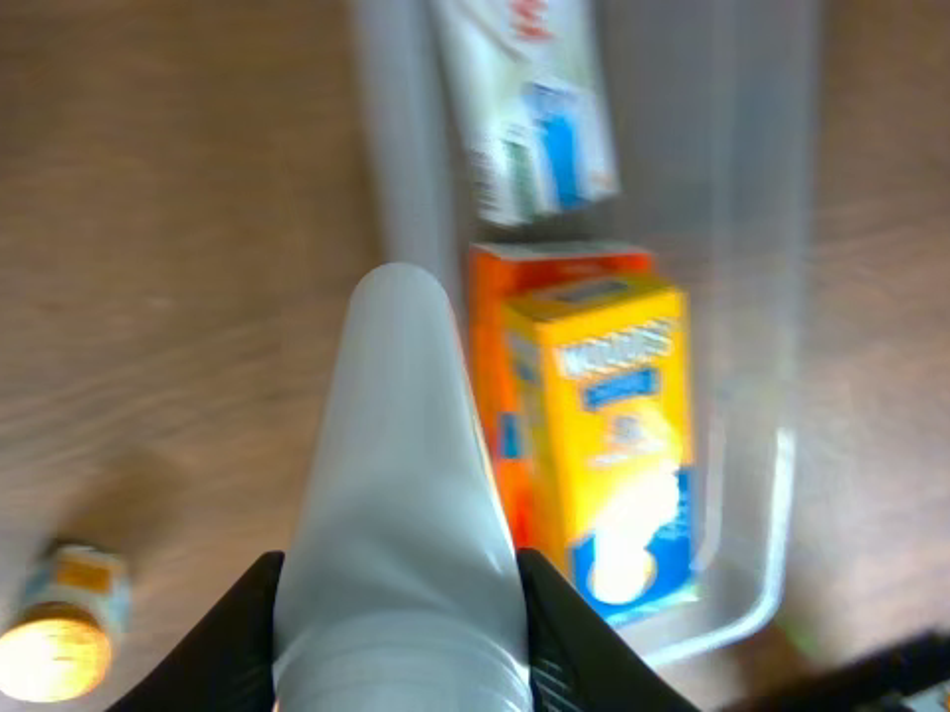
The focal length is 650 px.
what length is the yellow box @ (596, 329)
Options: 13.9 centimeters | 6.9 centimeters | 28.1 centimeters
13.9 centimeters

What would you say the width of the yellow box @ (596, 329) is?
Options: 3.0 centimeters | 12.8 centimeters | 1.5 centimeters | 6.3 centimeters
6.3 centimeters

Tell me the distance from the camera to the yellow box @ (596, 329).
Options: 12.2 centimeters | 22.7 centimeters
22.7 centimeters

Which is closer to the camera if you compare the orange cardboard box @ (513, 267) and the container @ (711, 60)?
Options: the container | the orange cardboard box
the orange cardboard box

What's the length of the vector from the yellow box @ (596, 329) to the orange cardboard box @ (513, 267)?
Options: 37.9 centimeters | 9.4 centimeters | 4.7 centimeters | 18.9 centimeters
4.7 centimeters

